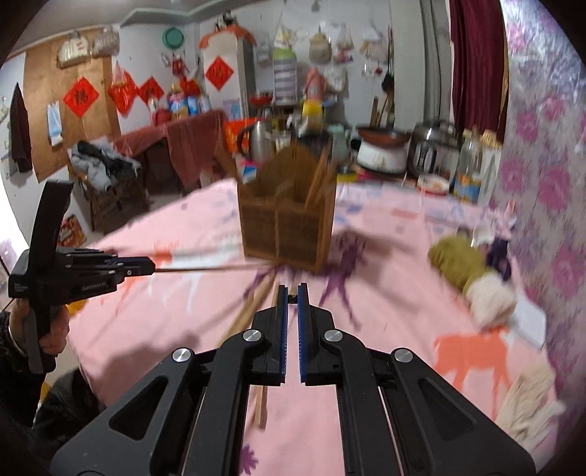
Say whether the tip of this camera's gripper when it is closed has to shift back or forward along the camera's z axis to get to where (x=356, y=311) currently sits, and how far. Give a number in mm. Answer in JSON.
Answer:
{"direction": "forward", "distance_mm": 157}

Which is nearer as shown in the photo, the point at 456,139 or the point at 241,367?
the point at 241,367

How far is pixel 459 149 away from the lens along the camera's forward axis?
0.693m

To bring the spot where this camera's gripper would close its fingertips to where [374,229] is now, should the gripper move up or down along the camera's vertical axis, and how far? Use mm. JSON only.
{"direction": "up", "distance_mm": 48}

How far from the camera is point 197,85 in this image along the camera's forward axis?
2.342m

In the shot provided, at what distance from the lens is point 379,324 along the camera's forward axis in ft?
0.859

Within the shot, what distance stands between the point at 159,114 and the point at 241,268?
68.92 inches

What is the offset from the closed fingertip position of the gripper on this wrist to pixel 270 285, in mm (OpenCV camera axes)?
(-36, 41, 207)

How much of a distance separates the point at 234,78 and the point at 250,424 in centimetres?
273.6

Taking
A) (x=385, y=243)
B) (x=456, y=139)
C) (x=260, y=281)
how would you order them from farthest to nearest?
(x=456, y=139) → (x=385, y=243) → (x=260, y=281)

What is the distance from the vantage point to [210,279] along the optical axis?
34.6 centimetres

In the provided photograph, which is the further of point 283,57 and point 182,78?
point 182,78

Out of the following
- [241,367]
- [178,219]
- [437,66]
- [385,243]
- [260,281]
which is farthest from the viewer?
[437,66]

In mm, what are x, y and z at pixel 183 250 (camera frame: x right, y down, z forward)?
(-219, 33, 409)

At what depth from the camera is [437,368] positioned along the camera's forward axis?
189mm

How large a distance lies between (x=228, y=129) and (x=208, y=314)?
2170 millimetres

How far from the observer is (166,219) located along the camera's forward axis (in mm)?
552

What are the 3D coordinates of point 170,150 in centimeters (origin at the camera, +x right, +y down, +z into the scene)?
(-98.1, -66.2, 151.3)

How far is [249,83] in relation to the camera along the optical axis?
2.186 meters

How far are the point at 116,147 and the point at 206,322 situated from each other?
2.281m

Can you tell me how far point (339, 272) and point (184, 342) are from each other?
25.8 centimetres

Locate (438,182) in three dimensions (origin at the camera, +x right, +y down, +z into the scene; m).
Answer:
(0.513, -0.183, 0.664)

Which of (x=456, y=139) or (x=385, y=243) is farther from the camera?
(x=456, y=139)

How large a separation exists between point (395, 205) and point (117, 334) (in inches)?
27.29

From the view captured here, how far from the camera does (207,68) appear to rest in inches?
78.95

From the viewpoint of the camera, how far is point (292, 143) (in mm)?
344

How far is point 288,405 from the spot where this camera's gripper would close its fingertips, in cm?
14.3
